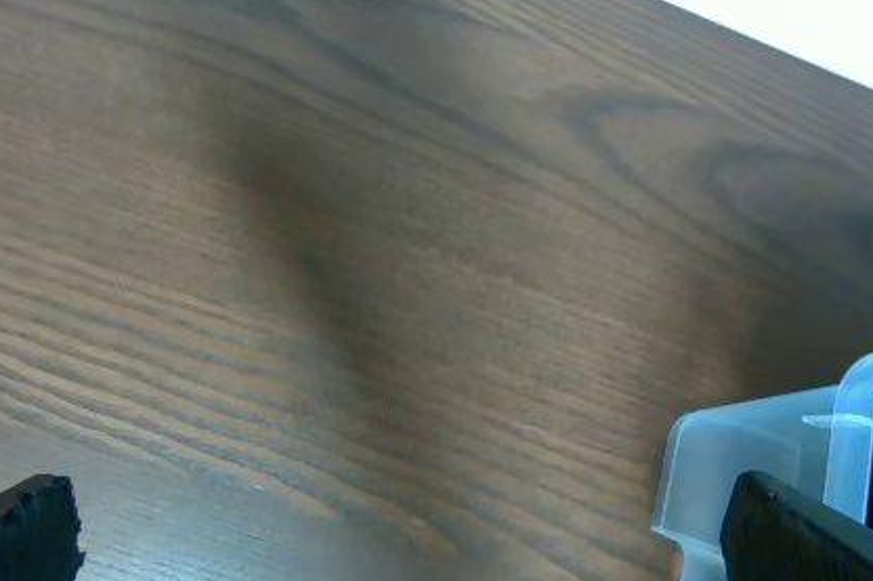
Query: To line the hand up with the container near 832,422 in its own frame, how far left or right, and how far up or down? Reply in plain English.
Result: It's 0.160 m to the right and 0.083 m down.
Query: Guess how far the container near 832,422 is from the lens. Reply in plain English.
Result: It's about 0.242 m away.
